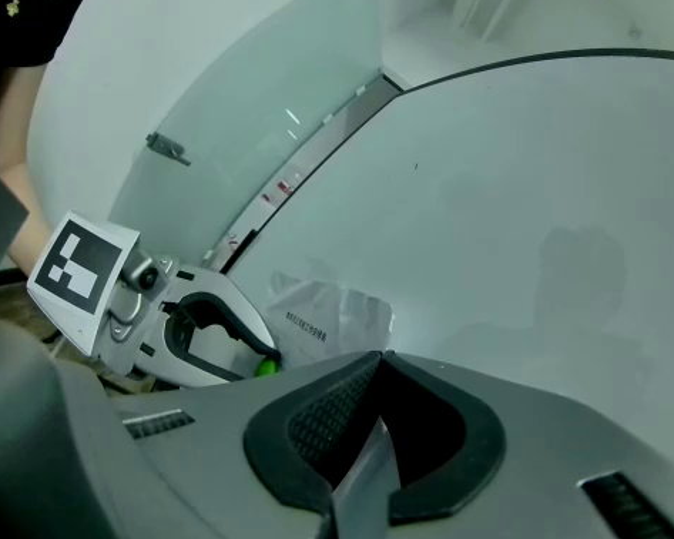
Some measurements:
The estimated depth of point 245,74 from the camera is 79.2 cm.
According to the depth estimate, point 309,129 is 135.6 cm from the camera.
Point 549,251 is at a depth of 6.8 cm.
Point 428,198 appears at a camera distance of 15.3 cm.
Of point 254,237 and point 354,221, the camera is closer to point 354,221.
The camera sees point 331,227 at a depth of 25.6 cm.
